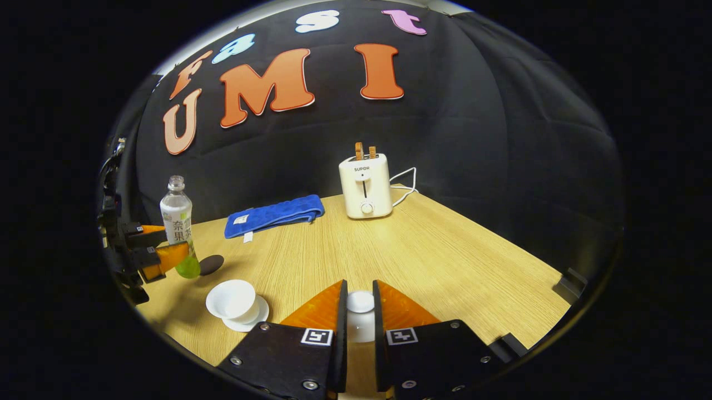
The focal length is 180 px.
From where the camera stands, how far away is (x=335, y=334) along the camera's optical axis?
72 millimetres

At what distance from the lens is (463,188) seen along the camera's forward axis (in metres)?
0.717

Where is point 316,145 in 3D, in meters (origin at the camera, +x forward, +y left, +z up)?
(0.634, 0.149, 0.257)

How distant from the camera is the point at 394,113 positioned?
63.1cm

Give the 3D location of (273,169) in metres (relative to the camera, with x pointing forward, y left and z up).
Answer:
(0.632, 0.319, 0.155)

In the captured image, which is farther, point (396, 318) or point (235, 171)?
point (235, 171)

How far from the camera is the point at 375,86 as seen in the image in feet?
1.836

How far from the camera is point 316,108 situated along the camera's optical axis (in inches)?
22.23

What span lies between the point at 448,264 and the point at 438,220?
0.194 m

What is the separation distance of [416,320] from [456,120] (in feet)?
2.726

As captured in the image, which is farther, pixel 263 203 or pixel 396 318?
pixel 263 203

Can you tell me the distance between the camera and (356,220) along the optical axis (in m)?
0.515

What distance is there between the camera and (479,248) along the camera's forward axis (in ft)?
0.913

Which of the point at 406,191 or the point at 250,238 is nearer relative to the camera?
the point at 250,238

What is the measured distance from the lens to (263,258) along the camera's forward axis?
0.363 meters

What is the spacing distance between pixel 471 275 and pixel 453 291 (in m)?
0.050

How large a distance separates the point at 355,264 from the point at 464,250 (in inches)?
8.28

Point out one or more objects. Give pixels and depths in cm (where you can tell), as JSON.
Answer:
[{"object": "cream toaster", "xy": [364, 185], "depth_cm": 47.1}, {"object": "wooden table", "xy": [423, 255], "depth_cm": 30.3}, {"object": "dark round coaster", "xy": [212, 265], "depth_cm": 32.2}, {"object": "bottle", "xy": [178, 230]}, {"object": "white teacup lid", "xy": [360, 303], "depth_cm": 11.6}, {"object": "folded blue towel", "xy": [272, 215], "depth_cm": 56.6}]
